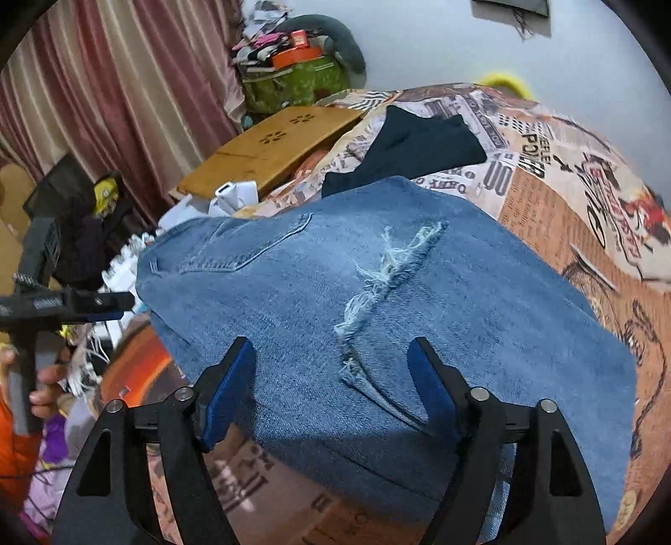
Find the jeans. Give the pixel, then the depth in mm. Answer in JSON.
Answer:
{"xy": [482, 293], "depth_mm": 137}

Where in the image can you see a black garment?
(403, 151)

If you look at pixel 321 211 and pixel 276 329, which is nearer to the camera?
pixel 276 329

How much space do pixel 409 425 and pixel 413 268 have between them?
0.088 metres

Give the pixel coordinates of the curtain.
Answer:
(105, 105)

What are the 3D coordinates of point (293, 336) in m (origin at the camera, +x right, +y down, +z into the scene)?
(-0.017, 0.029, 0.128)

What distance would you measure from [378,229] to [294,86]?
145.8 centimetres

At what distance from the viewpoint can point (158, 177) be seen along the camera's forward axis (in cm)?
117.6

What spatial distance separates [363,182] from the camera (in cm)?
34.8

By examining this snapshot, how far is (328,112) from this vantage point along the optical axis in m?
0.696

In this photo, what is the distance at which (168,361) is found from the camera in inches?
5.59

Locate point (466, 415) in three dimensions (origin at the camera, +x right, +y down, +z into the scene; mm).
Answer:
(42, 42, 63)

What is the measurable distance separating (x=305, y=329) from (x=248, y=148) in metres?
0.676

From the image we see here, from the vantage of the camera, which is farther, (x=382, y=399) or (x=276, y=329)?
(x=276, y=329)

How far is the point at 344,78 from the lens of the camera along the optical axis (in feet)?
4.313

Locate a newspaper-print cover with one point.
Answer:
[566, 188]

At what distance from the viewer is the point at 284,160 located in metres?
0.552

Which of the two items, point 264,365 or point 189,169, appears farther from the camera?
point 189,169

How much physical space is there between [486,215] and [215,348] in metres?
0.224

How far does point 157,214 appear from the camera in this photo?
4.340 feet

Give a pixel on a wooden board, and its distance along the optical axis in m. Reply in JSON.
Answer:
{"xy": [269, 146], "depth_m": 0.617}

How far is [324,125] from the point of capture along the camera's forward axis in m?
0.639
